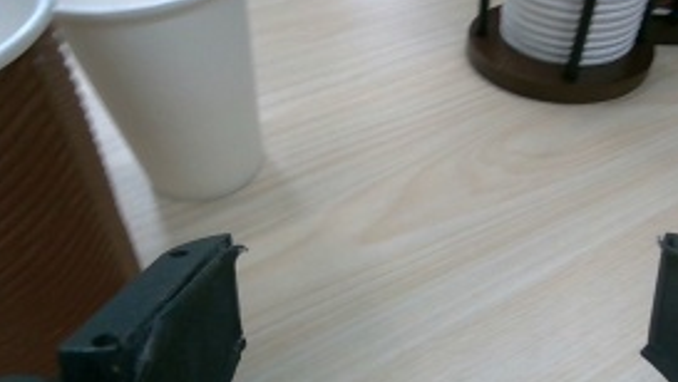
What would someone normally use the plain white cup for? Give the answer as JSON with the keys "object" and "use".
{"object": "white cup", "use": "holding drinks"}

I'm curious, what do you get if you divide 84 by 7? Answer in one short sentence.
84 divided by 7 is 12.

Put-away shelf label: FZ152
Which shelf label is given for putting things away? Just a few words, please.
Shelf label FZ152

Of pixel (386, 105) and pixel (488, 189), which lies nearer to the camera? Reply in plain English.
Pixel (488, 189), I think.

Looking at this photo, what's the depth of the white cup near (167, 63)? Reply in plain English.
About 0.194 m from the camera.

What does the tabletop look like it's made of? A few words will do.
Light wood or wood-effect laminate

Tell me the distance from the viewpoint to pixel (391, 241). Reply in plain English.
It's about 0.215 m away.

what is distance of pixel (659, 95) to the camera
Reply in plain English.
Depth: 0.277 m.

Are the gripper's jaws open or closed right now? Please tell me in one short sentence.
The gripper is open.

